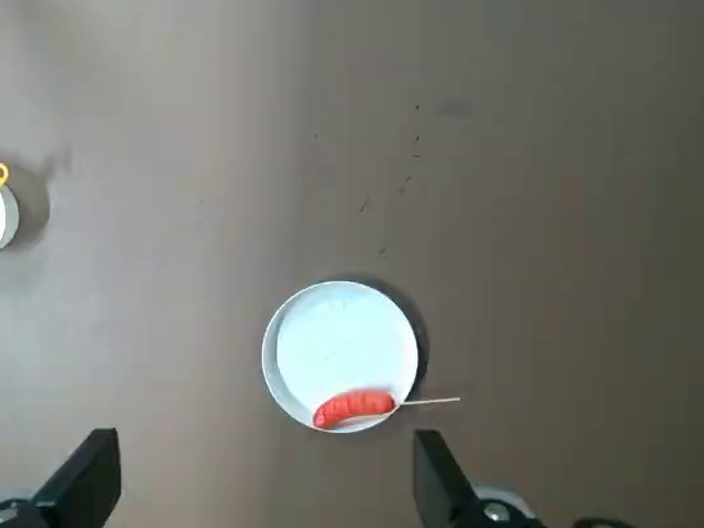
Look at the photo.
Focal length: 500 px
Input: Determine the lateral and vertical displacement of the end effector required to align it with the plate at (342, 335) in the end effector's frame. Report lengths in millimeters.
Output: right: 61 mm; down: 87 mm
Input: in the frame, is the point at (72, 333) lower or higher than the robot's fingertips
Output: higher
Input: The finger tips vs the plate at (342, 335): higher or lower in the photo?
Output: lower
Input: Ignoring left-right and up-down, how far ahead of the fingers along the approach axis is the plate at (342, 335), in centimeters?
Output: 43.6 cm
